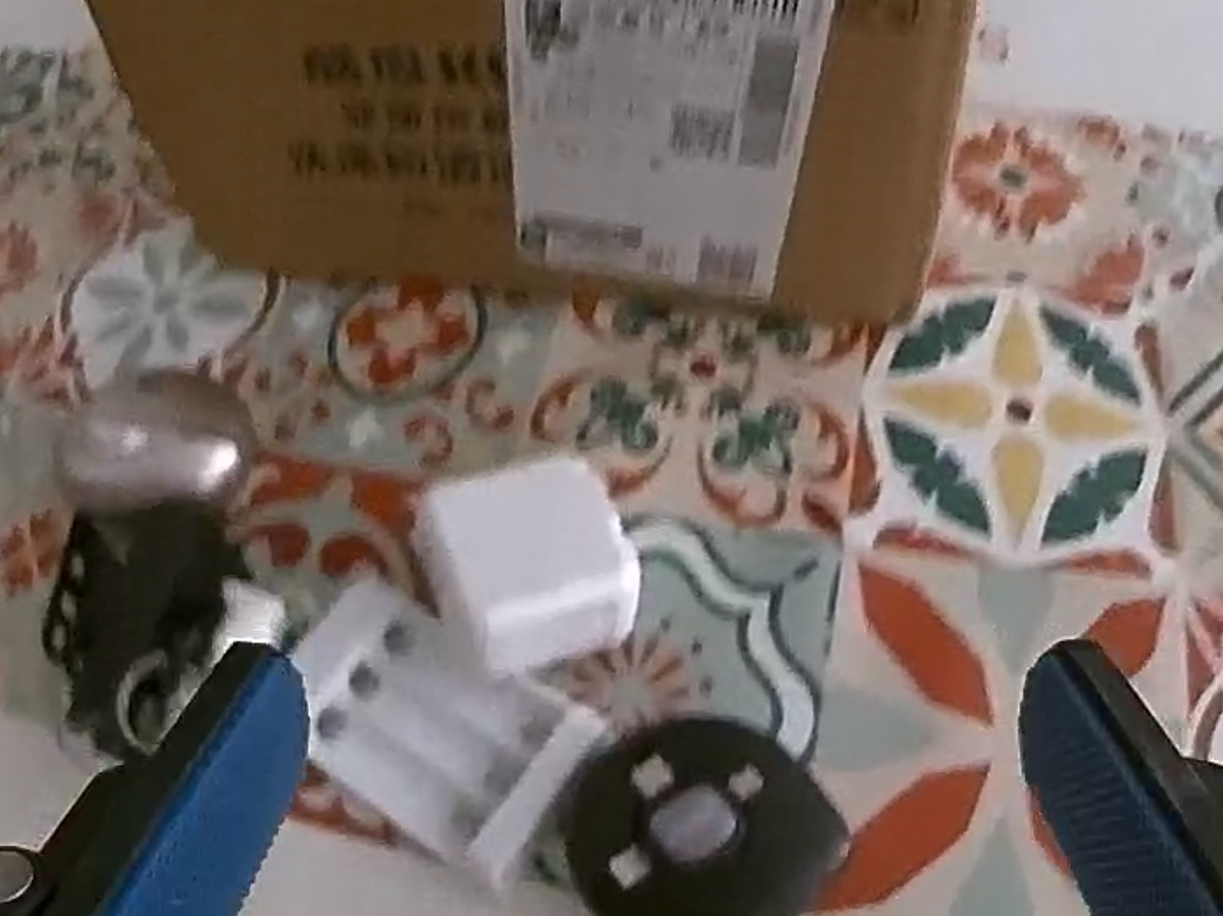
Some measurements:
Q1. Before I do anything, I need to know how wide the white charger cube is. I need it in m.
A1. 0.047 m

Q2. What distance is the white battery holder from the camera at? I need it in m.
A2. 0.240 m

Q3. Give me the depth of the silver mouse. I need it in m.
A3. 0.271 m

Q4. Compute the depth of the open cardboard box in camera coordinates. I need it in m.
A4. 0.249 m

